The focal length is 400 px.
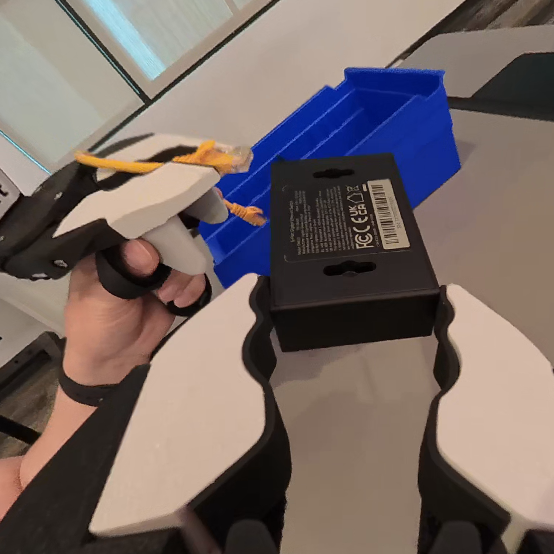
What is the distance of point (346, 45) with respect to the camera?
2.894 m

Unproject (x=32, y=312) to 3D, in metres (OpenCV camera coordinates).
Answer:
(-1.431, 0.249, 2.793)

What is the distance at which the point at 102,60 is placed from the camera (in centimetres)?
266.4

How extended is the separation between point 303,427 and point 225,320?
24.6cm

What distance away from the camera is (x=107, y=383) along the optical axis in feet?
1.062

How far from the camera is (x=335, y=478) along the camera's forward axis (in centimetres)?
27.2

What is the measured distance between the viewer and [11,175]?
269.0 centimetres

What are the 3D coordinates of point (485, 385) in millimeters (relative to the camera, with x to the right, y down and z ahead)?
(45, 23, 76)

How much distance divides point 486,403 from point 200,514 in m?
0.055

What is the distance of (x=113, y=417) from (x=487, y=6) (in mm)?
3710

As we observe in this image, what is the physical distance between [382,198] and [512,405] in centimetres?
9.8

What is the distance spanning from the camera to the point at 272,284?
0.128 meters

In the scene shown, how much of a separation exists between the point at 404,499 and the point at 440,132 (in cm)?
33.9

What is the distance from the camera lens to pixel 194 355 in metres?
0.096

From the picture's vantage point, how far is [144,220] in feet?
0.692

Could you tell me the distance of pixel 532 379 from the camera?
0.076 meters

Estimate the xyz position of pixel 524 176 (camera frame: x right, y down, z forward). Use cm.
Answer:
(23.9, -9.6, 35.6)
